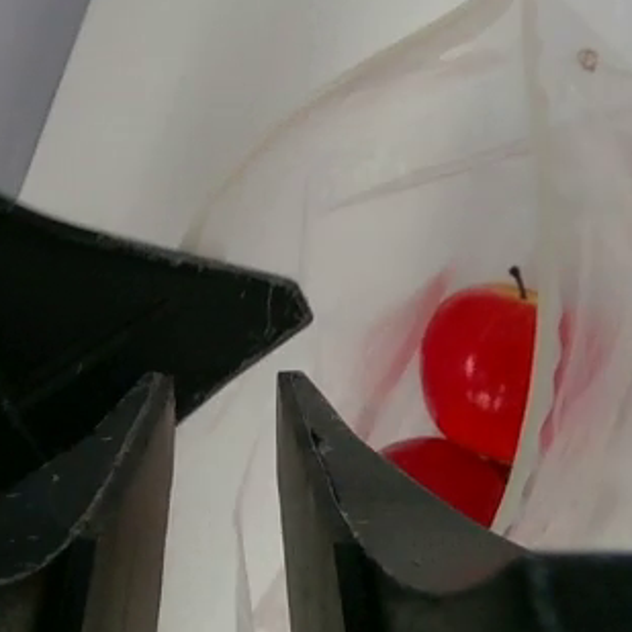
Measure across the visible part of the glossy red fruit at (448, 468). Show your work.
Real size ≈ 5.4 cm
Endpoints: (405, 440), (499, 502)
Apparent size = √((499 - 405)² + (502 - 440)²) = 113 px
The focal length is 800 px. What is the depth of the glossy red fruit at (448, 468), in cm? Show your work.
Depth = focal length · real size / apparent size = 800 · 5.4 / 113 = 38.2 cm
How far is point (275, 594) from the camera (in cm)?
44.5
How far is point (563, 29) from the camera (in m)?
0.429
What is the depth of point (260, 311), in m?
0.200
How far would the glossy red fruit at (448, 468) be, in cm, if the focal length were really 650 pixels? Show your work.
Depth = focal length · real size / apparent size = 650 · 5.4 / 113 = 31.1 cm
